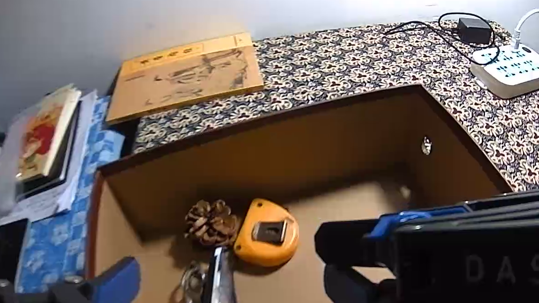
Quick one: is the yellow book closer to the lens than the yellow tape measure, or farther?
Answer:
Farther
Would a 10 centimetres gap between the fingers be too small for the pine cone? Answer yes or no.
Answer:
No
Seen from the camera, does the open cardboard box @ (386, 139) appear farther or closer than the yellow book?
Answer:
Closer
